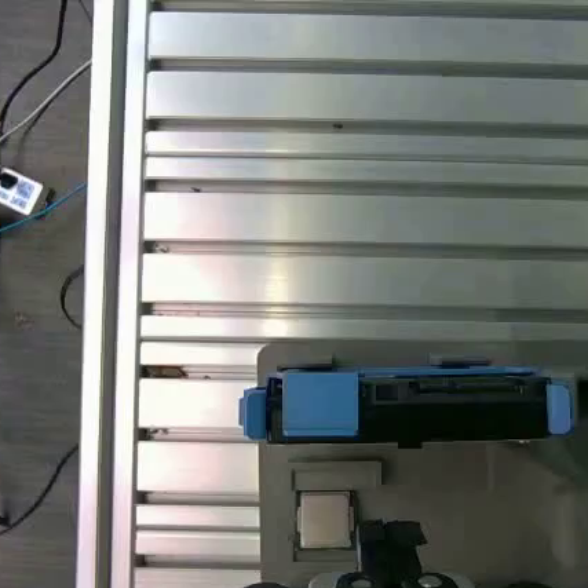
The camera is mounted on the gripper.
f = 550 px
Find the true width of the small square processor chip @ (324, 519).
36 millimeters

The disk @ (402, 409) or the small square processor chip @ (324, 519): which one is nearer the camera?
the disk

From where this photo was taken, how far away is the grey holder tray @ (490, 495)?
337 millimeters

